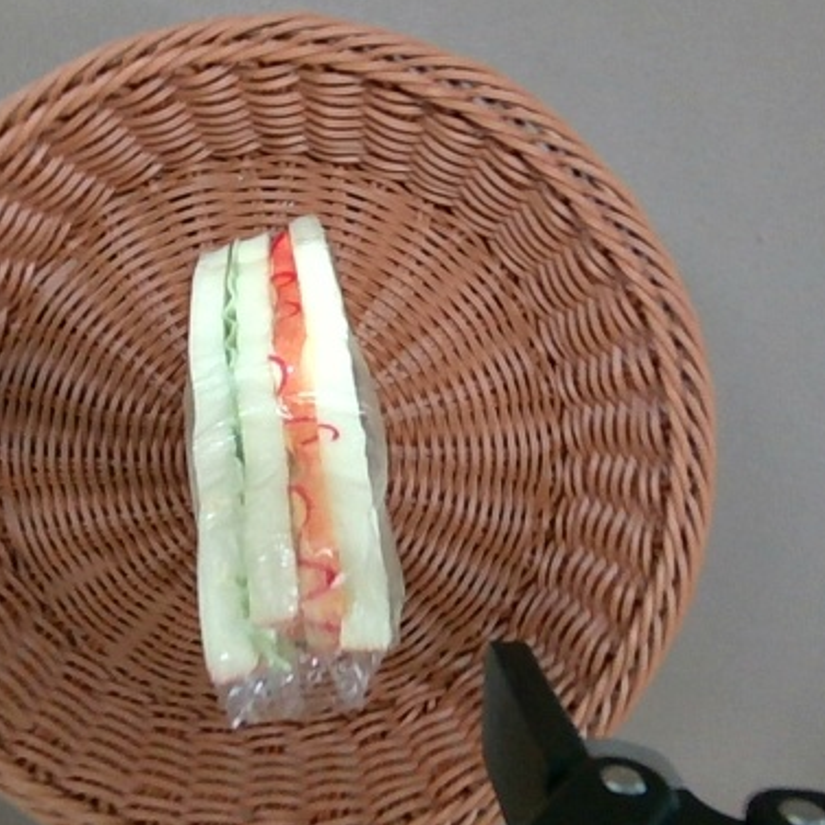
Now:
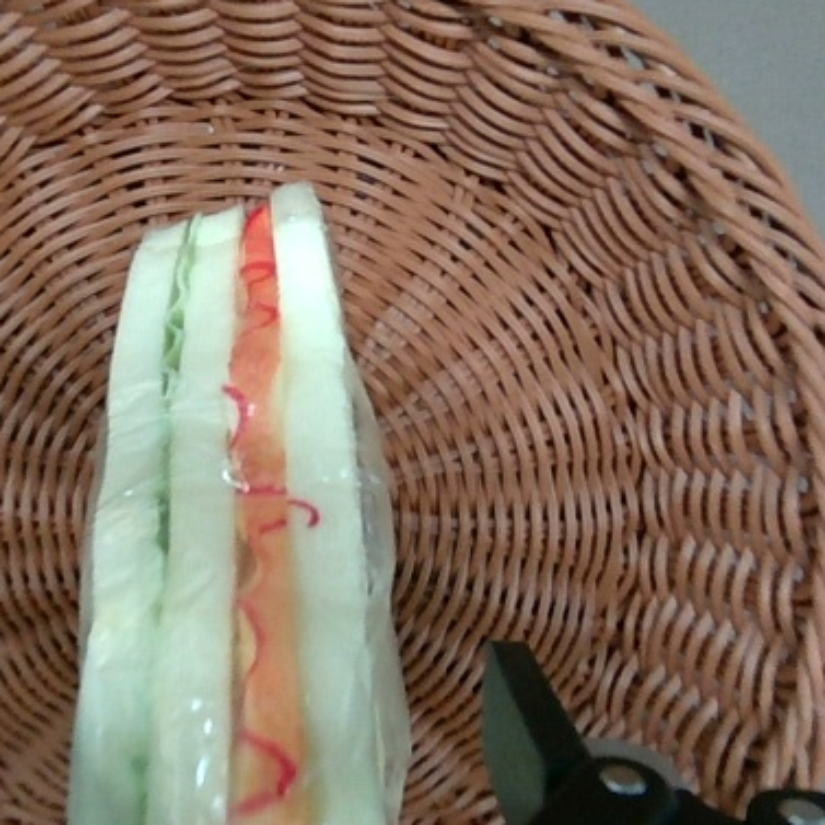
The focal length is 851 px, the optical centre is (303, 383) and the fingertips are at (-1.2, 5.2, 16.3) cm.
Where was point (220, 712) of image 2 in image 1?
[288, 545]
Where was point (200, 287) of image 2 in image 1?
[244, 291]
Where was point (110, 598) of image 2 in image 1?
[211, 489]
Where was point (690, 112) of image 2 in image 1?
[571, 161]
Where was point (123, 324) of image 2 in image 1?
[193, 320]
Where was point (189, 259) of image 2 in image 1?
[234, 272]
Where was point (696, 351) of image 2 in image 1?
[589, 320]
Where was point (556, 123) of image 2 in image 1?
[483, 167]
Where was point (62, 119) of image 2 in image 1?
[134, 175]
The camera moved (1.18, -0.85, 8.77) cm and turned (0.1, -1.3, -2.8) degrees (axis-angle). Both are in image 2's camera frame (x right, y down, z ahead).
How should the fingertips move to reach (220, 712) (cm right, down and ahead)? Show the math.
Match in image 1: (288, 545)
Lens distortion: small
Corrected for the turn = (288, 545) rotated by (-0.1, 1.3, 2.8) degrees = (299, 546)
Disparity in y = 546 - 712 = -166 px
Pixels from centre = 546 - 383 = 163 px
Depth = (focal length * move down - pixels from centre * move ahead) / disparity = (851 * (-0.85) - 163 * 8.77) / (-166) = (-723.35 - 1429.51) / (-166) = -2152.86 / (-166) = 13.0 cm
Right of the camera = (x - centre x) * depth / focal length = (220 - 303) * 13.0 / 851 = -1.3 cm
Down from the camera = (y - centre y) * depth / focal length = (712 - 383) * 13.0 / 851 = 5.0 cm
Offset = (right, down, depth) - fingertips = (-1.3, 5.0, 13.0) - (-1.2, 5.2, 16.3) = (-0.1, -0.2, -3.3) cm
Between the fingers? maybe
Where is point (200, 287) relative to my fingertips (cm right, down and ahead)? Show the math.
Match in image 1: (244, 291)
Lens distortion: small
Corrected for the turn = (244, 291) rotated by (-0.1, 1.3, 2.8) degrees = (268, 290)
Disparity in x = 268 - 200 = 68 px
Pixels from centre = 268 - 303 = -35 px
Depth = (focal length * move right - pixels from centre * move ahead) / disparity = (851 * 1.18 - (-35) * 8.77) / 68 = (1004.18 - (-306.95)) / 68 = 1311.13 / 68 = 19.3 cm
Right of the camera = (x - centre x) * depth / focal length = (200 - 303) * 19.3 / 851 = -2.3 cm
Down from the camera = (y - centre y) * depth / focal length = (287 - 383) * 19.3 / 851 = -2.2 cm
Offset = (right, down, depth) - fingertips = (-2.3, -2.2, 19.3) - (-1.2, 5.2, 16.3) = (-1.1, -7.4, 3.0) cm
Between the fingers? no
